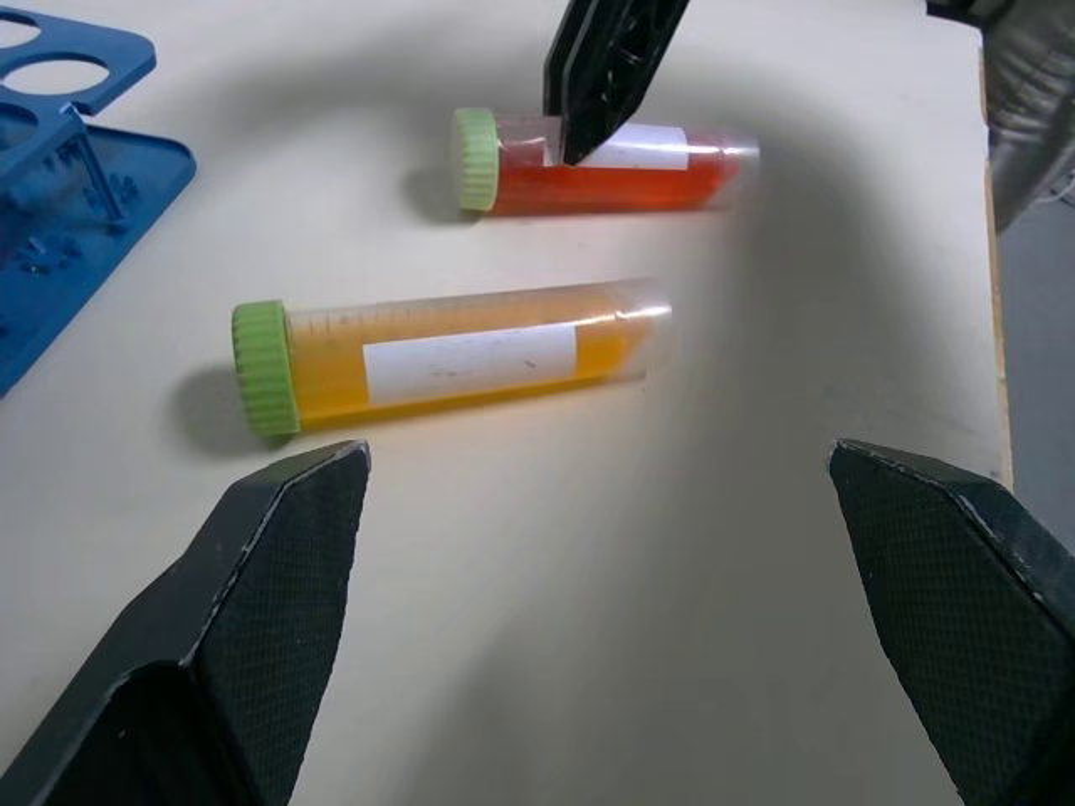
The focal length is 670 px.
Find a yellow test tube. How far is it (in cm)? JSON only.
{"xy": [333, 365], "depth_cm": 16.2}
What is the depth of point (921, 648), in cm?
7.7
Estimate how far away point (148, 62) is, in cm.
20.8
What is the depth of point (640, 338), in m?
0.188
